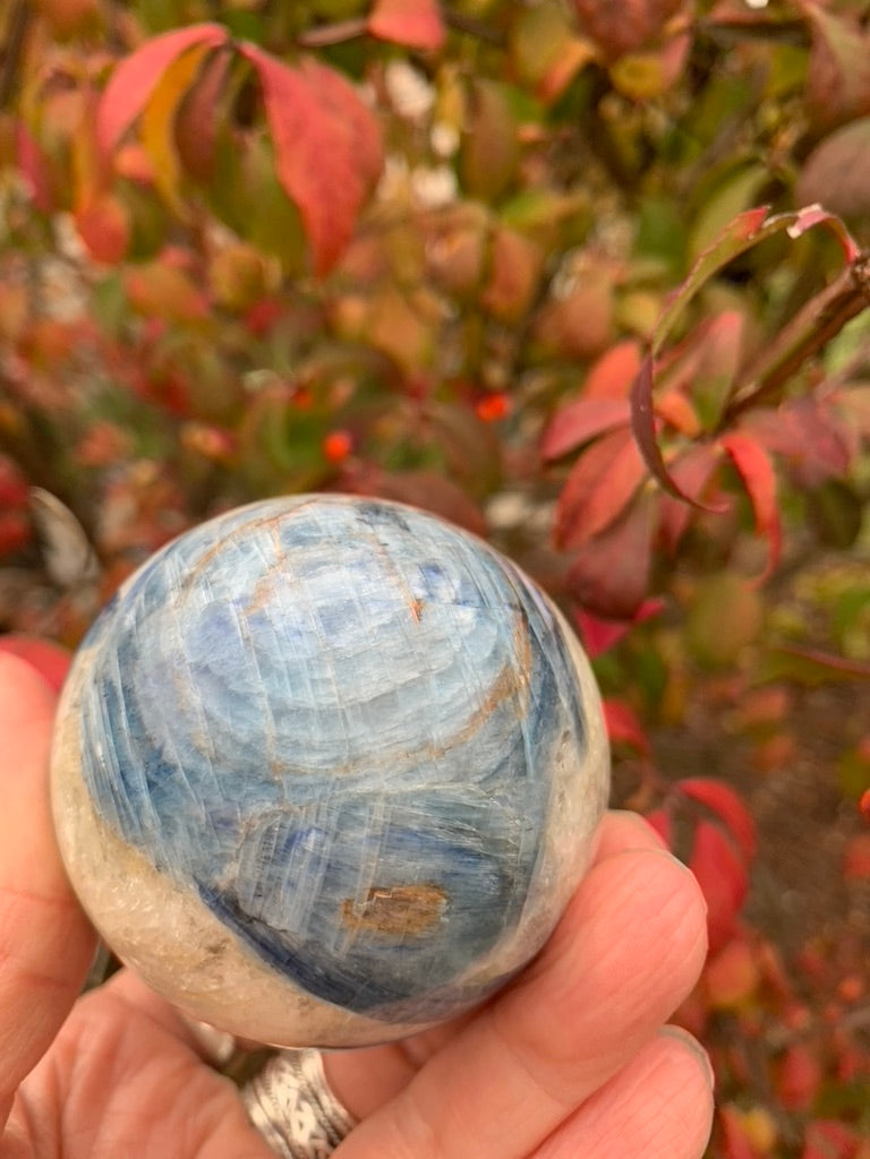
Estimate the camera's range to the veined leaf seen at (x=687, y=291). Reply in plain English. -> Maybe 17.9 cm.
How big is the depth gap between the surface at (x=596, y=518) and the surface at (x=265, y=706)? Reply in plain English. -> It's 3.5 cm deeper.
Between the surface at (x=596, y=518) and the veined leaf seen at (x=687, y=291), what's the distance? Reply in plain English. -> roughly 4.4 cm
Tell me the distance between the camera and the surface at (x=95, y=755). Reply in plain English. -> Roughly 18.7 cm from the viewpoint.
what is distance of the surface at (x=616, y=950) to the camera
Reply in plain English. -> Estimated at 19.6 cm.
